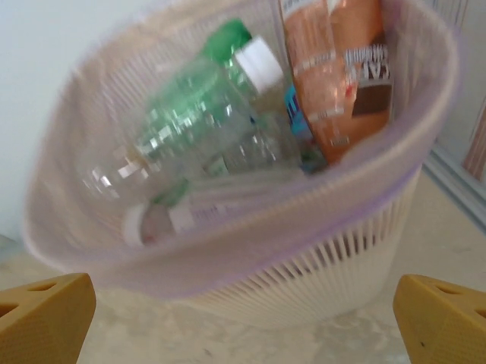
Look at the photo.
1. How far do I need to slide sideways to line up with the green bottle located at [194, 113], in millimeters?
39 to the left
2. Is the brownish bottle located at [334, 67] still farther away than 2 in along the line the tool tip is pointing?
Yes.
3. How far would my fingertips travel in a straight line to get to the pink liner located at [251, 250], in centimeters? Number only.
5.6
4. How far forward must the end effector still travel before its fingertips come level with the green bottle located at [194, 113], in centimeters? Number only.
16.1
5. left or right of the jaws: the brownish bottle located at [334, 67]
right
